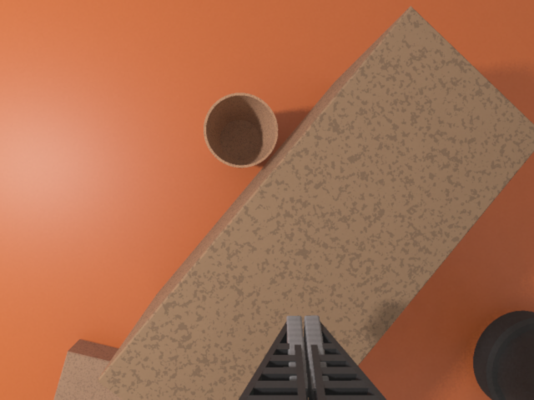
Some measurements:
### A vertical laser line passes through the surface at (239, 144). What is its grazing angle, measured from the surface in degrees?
90°

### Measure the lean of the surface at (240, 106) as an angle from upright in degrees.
7°

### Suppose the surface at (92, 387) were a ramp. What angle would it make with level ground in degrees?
0°

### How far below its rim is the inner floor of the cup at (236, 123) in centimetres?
5.3 centimetres

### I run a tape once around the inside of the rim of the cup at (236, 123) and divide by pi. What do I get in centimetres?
4.5 centimetres

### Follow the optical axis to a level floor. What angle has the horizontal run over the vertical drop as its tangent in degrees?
6°

